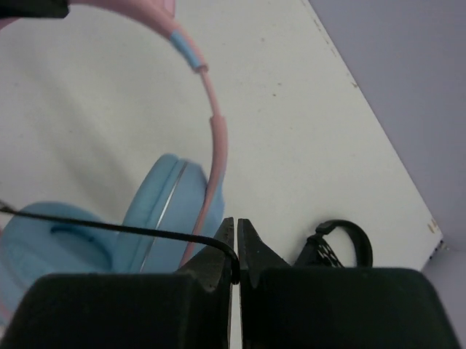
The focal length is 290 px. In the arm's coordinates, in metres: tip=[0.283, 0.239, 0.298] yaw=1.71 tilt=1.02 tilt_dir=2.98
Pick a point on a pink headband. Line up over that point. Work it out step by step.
Pink headband: pixel (154, 14)
Spot straight below the gripper: (144, 212)
Error right in the picture ~ -0.040 m, after correcting for the viewing angle (in raw pixels, the point is right of the landing spot)
Error up in the picture ~ 0.113 m
Picture right, in the arm's axes = (cos(yaw), sin(yaw)) = (cos(1.71), sin(1.71)) = (-0.139, 0.990)
Picture up, in the arm's axes = (-sin(yaw), cos(yaw)) = (-0.990, -0.139)
Move = error right * picture right + error up * picture up = -0.040 * (-0.139, 0.990) + 0.113 * (-0.990, -0.139) = (-0.106, -0.055) m
Target = tip + move = (0.283, 0.239) + (-0.106, -0.055) = (0.177, 0.184) m
Distance to move = sqrt((-0.106)**2 + (-0.055)**2) = 0.119 m
Lined up before moving (within 0.02 m)? 0.119 >= 0.02, so no
